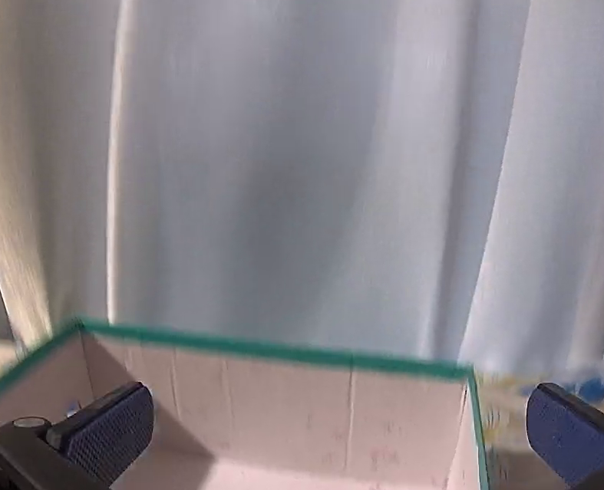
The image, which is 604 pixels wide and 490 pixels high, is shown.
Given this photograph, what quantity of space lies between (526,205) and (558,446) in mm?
407

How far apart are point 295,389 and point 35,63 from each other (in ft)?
1.138

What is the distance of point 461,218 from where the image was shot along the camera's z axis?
0.498 m

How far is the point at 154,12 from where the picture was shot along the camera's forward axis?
0.420 m

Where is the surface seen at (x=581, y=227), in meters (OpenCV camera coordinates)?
(0.250, -0.016, 0.473)

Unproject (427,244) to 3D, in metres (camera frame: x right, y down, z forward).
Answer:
(0.112, -0.001, 0.504)

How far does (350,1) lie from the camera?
1.425 feet

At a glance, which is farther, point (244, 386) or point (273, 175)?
point (273, 175)

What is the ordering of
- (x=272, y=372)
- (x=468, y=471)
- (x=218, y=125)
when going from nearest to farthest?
(x=468, y=471)
(x=272, y=372)
(x=218, y=125)

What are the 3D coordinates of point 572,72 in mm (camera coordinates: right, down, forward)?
(226, -147, 429)

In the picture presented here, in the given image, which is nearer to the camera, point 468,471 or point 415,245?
point 468,471

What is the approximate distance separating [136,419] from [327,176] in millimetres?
386

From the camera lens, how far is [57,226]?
0.498 meters

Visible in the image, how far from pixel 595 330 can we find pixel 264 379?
340 mm

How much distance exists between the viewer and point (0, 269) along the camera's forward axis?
0.515 m

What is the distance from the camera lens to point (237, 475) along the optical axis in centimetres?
39.5

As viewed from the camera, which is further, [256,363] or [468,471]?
[256,363]

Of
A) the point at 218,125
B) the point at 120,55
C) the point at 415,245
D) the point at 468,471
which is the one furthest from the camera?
the point at 415,245

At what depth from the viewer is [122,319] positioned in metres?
0.517

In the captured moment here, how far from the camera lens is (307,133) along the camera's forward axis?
47.3 cm

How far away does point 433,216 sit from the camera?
493 mm

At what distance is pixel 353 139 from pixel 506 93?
138 millimetres

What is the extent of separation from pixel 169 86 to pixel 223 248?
0.149m
